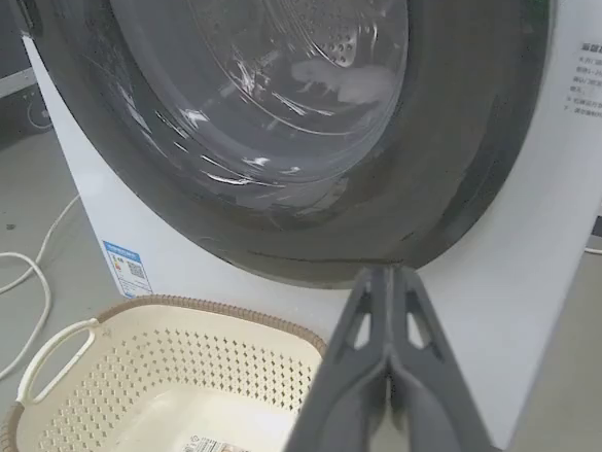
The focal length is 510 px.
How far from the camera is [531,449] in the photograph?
59.1 centimetres

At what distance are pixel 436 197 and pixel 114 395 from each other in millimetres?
494

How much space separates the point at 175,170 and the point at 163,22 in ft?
0.47

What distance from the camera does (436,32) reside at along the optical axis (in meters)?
0.31

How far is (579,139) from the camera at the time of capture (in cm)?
33.0

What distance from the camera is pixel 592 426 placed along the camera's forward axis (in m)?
0.60

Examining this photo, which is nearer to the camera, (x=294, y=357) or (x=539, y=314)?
(x=539, y=314)

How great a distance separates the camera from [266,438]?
2.070 ft

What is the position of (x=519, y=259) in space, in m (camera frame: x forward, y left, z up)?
(0.408, -0.184, -0.028)

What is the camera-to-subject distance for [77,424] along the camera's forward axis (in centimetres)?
59.6

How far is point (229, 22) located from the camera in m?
0.48

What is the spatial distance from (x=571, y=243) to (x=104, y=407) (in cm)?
55.8

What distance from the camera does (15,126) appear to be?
1.47 metres

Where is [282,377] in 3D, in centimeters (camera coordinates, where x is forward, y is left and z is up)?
(62.9, 2.4, -18.8)

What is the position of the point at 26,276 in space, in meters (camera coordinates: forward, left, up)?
(0.939, 0.474, -0.089)

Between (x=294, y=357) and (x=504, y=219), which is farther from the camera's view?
(x=294, y=357)

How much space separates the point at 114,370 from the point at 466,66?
54.6 centimetres

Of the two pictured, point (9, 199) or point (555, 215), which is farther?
point (9, 199)

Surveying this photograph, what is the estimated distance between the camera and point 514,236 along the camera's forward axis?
39.8 cm

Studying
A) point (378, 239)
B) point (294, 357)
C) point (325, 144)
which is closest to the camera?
point (378, 239)

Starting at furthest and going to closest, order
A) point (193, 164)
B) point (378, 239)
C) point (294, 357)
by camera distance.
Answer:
point (294, 357)
point (193, 164)
point (378, 239)

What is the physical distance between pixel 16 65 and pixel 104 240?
734mm

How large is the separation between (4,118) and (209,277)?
3.626ft
